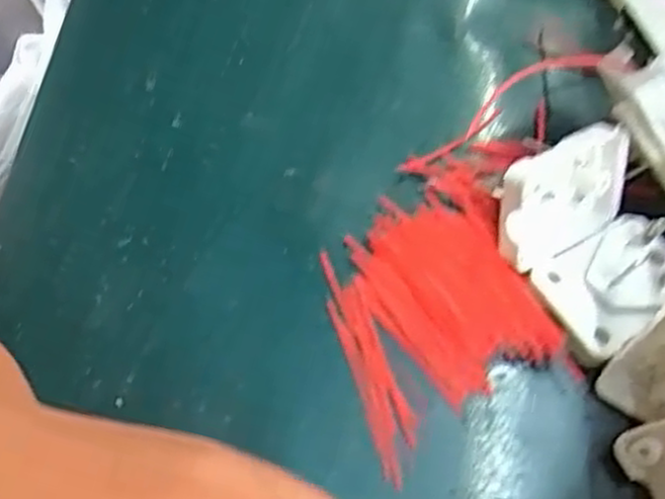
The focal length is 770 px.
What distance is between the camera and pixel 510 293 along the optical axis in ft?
0.89

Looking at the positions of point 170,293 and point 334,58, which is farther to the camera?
point 334,58

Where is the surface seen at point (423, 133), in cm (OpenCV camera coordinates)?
(3.4, -4.5, 30.6)

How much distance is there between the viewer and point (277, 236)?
0.930 ft

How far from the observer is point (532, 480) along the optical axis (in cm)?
25.5

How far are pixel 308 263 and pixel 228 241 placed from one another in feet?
0.10

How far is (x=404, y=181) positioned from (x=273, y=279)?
63mm

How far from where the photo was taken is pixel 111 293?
0.867ft

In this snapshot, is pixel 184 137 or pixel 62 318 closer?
pixel 62 318

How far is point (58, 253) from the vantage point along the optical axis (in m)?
0.27

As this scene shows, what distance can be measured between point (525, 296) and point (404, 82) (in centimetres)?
10.1

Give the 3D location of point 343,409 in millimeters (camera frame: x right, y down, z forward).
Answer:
(3, 53, 259)

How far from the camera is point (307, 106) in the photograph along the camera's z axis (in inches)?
12.20

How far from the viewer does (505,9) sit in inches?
13.67

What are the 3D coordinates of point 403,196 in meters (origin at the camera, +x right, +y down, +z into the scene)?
(0.025, -0.020, 0.291)

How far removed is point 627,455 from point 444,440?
53 mm

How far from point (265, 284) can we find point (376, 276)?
0.04 metres

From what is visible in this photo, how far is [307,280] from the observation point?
0.901 ft

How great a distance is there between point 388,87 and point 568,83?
0.245ft

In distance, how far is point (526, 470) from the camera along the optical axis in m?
0.26
